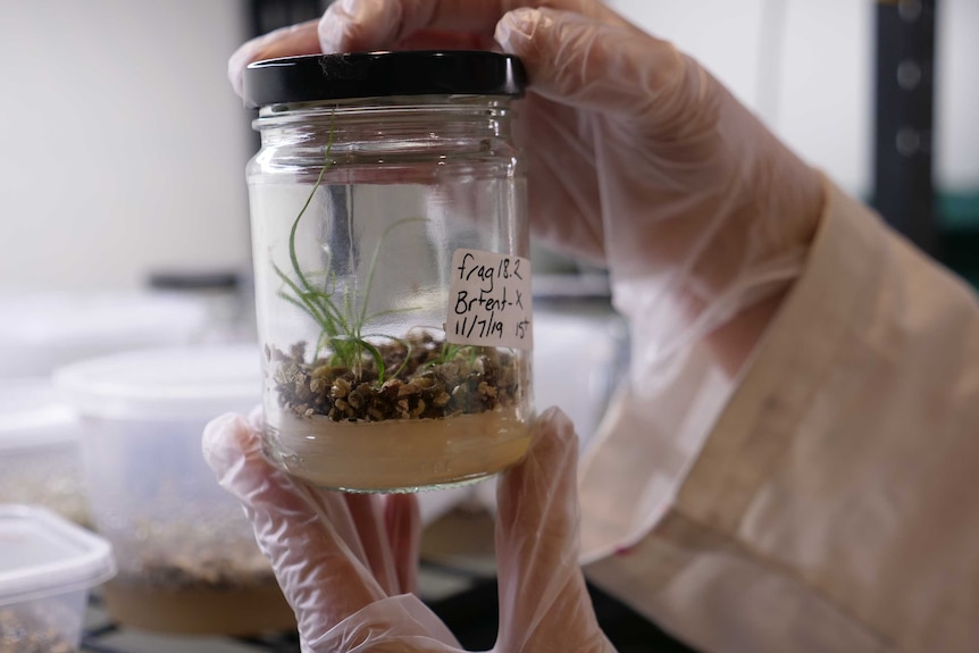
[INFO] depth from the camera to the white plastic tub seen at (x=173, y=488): 56.0 cm
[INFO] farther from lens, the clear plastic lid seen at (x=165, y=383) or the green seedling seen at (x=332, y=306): the clear plastic lid
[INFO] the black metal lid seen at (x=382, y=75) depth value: 40.1 cm
